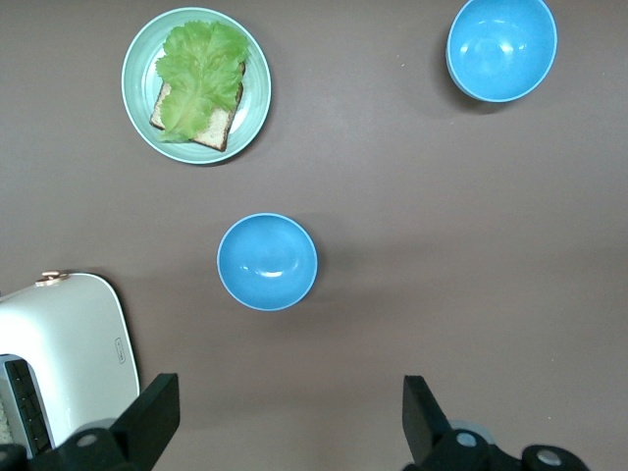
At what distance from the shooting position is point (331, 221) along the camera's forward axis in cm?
55.4

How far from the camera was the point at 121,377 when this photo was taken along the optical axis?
53.3 cm

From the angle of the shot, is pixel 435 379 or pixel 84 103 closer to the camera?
pixel 84 103

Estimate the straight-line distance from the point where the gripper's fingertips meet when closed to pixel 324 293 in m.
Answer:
0.408

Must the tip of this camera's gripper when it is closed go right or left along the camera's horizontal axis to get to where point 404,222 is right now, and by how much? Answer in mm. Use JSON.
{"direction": "right", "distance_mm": 138}

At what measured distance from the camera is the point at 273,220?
0.524 metres

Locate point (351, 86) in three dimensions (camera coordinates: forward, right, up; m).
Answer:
(0.524, 0.048, 0.211)

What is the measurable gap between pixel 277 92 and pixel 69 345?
0.415 meters

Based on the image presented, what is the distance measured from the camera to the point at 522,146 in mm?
534

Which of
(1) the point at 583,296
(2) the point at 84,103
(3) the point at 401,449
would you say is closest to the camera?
(2) the point at 84,103

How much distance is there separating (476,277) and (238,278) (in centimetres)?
34.9

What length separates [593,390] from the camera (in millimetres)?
591

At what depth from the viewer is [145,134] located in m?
0.515

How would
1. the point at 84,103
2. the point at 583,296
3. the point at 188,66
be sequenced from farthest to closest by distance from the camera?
the point at 583,296
the point at 84,103
the point at 188,66

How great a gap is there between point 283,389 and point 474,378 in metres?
0.300

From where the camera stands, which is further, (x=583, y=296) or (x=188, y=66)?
(x=583, y=296)

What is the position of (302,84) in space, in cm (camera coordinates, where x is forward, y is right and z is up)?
(52.4, -2.0, 21.4)

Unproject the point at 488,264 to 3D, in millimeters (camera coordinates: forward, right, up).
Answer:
(561, 253, -37)

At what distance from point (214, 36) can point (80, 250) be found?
0.364 metres

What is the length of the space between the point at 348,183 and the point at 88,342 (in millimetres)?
402

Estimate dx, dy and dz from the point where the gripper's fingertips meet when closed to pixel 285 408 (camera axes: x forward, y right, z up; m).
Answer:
(0.438, -0.041, -0.206)

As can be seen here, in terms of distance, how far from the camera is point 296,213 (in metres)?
0.553

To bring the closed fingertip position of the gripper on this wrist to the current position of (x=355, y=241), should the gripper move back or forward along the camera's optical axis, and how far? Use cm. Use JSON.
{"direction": "forward", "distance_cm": 39.4}

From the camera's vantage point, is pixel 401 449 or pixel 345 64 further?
pixel 401 449

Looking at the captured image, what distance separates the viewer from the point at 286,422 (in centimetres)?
60.6

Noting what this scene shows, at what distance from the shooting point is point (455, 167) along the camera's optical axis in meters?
0.540

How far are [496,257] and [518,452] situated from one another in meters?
0.328
